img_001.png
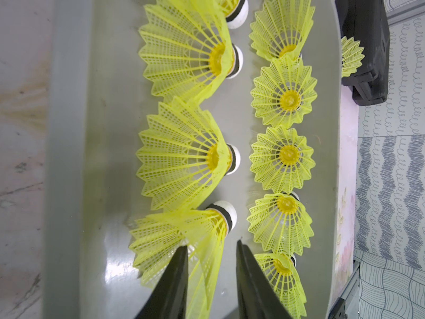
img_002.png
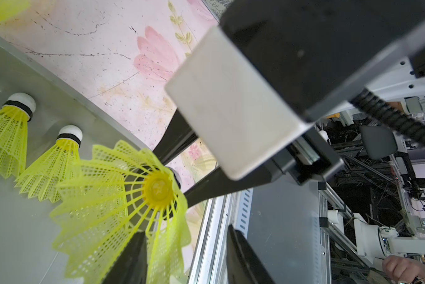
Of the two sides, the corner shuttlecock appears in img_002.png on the left.
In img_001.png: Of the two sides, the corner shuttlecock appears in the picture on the right.
